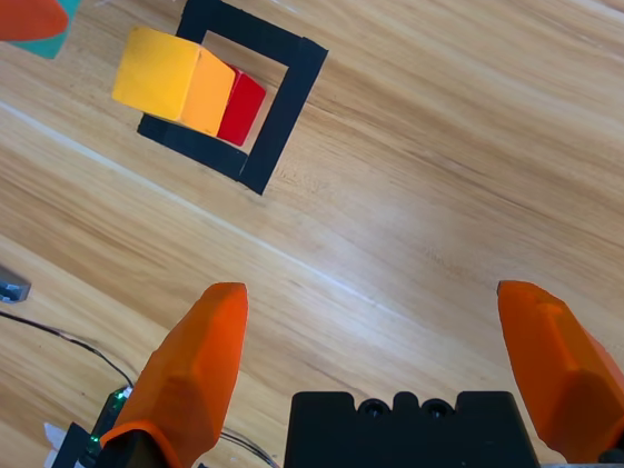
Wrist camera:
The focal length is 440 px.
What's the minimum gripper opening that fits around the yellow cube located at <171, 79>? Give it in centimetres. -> Roughly 3.7 cm
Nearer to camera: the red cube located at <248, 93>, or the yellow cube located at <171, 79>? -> The yellow cube
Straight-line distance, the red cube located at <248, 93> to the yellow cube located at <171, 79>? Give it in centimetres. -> Roughly 6.3 cm
